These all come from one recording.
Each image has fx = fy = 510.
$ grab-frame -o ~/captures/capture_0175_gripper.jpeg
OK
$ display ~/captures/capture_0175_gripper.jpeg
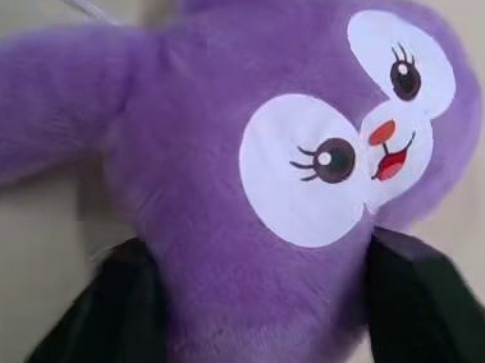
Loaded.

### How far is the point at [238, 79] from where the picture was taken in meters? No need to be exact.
0.10

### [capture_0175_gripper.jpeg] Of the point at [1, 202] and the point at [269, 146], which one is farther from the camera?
point at [1, 202]

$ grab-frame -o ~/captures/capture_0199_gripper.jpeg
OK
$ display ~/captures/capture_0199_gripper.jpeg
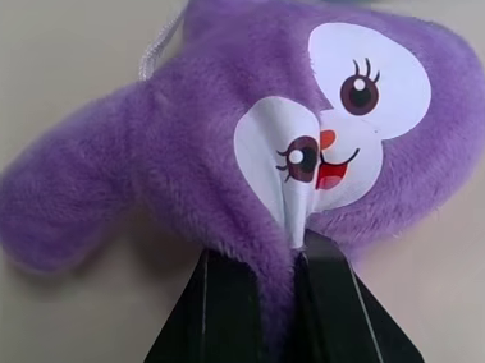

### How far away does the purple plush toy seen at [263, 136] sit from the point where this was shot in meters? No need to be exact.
0.09

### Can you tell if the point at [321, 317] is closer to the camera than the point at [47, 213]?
Yes.

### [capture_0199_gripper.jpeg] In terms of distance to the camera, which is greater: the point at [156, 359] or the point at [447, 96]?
point at [447, 96]

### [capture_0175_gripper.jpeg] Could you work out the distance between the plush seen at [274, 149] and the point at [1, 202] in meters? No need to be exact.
0.07

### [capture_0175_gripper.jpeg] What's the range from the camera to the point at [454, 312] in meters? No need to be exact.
0.07

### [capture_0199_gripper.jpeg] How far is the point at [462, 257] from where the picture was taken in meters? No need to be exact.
0.13

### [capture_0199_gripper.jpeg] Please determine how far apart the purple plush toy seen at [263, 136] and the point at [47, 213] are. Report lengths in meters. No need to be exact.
0.05

